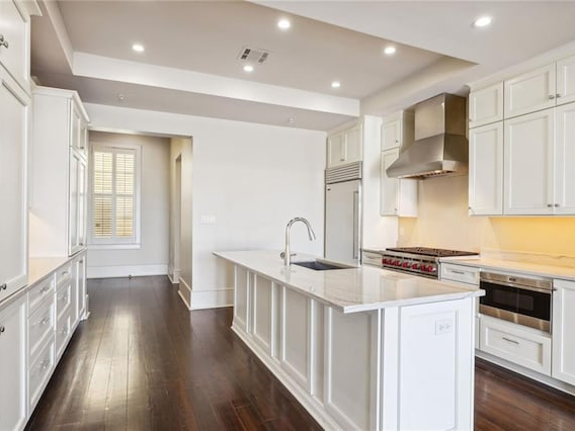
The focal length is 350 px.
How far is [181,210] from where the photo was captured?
19.8 feet

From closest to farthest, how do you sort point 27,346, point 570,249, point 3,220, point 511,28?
1. point 3,220
2. point 27,346
3. point 511,28
4. point 570,249

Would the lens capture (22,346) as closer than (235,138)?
Yes

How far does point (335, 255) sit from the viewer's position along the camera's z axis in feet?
18.3

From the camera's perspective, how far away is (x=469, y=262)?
10.8ft

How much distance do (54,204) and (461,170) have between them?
4.12 m

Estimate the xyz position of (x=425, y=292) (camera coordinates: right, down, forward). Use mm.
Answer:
(749, 419, 1914)

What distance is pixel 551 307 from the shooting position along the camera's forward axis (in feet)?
8.61

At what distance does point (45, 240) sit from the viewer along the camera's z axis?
339cm

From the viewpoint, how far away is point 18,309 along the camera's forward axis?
1920mm

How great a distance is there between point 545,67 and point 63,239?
15.0 feet

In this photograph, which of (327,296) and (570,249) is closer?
(327,296)

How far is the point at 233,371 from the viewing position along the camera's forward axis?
294cm

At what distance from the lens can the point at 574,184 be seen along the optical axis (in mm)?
2738

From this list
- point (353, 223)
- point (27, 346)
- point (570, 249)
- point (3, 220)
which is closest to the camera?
point (3, 220)

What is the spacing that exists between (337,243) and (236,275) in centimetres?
204

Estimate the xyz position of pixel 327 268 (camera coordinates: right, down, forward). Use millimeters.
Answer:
(370, 491, 3276)

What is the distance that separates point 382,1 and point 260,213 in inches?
139

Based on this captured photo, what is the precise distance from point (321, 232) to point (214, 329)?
2466 mm

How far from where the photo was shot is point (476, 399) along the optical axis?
250 cm

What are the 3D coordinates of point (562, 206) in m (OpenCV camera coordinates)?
(2.19, -0.07, 2.81)

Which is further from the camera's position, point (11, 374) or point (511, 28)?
point (511, 28)

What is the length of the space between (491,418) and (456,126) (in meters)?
2.92
